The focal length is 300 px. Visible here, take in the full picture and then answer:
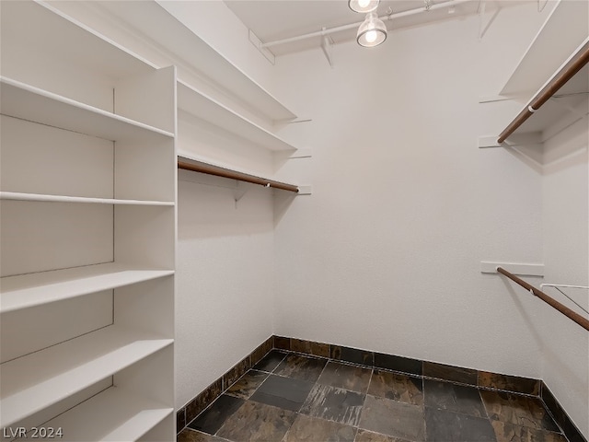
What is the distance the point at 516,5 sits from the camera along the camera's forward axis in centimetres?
199

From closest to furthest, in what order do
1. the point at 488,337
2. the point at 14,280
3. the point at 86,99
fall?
the point at 14,280
the point at 86,99
the point at 488,337

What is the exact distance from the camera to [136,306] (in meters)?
1.31

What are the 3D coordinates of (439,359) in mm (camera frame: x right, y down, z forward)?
(1051, 1004, 2172)

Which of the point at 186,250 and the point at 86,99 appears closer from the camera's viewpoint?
the point at 86,99

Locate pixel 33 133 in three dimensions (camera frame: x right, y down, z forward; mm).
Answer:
(-903, -304, 1037)

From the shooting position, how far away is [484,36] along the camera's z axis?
207 centimetres

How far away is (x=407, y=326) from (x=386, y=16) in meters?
2.27

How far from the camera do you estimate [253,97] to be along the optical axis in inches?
84.7

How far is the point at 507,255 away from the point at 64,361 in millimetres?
2457

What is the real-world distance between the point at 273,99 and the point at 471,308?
2.05 m

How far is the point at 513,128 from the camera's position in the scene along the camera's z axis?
166cm

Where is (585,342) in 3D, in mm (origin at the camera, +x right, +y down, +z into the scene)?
(1399, 581, 1438)

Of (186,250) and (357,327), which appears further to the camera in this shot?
(357,327)

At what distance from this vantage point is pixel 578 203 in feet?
4.96

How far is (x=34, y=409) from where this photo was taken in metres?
0.80

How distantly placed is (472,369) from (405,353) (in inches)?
17.4

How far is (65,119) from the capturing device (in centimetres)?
103

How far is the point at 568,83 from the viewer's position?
3.93ft

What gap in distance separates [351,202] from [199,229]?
1212 mm

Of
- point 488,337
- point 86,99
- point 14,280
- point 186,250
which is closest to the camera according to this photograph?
point 14,280

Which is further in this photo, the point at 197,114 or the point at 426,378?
the point at 426,378

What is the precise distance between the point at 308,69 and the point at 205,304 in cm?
205
